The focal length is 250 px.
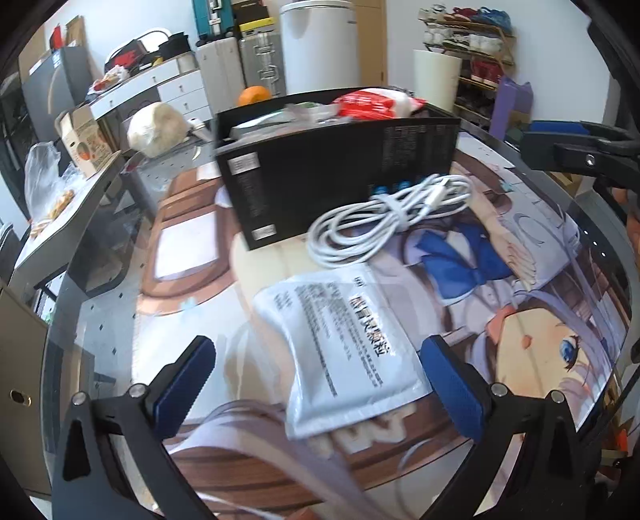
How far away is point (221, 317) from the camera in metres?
0.136

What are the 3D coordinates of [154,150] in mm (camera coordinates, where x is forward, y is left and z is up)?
(330, 293, 206)

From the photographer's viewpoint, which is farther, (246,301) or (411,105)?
(411,105)

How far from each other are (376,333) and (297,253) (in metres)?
0.076

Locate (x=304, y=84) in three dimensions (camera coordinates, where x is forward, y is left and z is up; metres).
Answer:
(0.347, 0.026, 0.320)

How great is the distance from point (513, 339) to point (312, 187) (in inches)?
6.21

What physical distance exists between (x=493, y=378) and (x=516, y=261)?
0.097 m

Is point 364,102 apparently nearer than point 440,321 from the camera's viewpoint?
No

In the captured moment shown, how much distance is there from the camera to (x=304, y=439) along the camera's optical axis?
0.301 feet

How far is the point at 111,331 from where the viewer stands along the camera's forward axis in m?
0.607

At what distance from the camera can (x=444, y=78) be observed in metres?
0.268

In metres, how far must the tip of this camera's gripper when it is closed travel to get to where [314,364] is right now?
0.027

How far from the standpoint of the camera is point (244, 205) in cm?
13.8

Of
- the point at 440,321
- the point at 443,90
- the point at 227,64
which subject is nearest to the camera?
the point at 440,321

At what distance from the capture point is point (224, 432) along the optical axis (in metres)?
0.093

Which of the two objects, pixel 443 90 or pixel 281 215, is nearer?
pixel 281 215

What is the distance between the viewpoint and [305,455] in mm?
87

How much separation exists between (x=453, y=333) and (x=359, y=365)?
0.058 metres

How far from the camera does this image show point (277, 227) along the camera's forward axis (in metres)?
0.161

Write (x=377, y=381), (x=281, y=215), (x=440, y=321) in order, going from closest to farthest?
(x=377, y=381), (x=440, y=321), (x=281, y=215)

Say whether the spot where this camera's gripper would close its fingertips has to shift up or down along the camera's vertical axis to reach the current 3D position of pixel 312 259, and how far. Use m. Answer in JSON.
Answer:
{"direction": "up", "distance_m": 0.039}

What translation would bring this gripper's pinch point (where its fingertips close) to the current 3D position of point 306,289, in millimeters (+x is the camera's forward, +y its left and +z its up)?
(1, 6, 22)

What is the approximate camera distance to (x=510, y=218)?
17.5 centimetres

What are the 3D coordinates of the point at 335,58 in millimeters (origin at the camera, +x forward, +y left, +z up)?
(304, -28, 349)

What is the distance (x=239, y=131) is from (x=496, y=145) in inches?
15.41

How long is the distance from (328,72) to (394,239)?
351 mm

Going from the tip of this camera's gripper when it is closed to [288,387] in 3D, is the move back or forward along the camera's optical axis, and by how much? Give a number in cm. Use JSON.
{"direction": "back", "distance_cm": 2.2}
